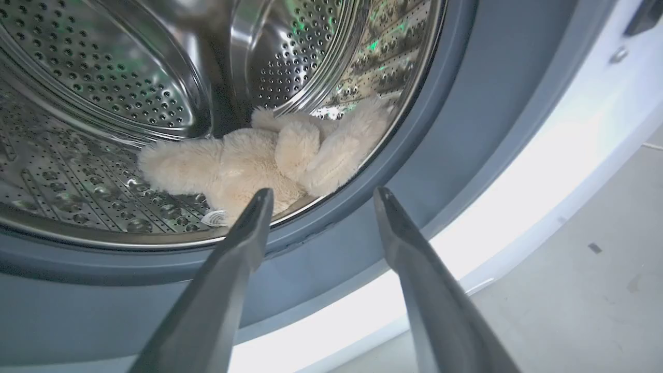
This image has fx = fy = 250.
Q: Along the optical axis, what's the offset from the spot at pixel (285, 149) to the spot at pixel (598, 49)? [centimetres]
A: -14.9
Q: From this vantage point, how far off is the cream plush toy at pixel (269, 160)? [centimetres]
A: 26.0
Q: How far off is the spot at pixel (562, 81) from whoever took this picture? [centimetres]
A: 10.9
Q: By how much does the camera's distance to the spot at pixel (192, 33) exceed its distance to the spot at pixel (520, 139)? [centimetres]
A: 22.9
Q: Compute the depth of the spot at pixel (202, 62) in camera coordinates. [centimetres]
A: 39.0
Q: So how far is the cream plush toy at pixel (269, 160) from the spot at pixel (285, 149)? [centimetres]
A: 2.0
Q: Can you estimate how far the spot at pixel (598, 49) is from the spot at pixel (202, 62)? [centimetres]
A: 44.3
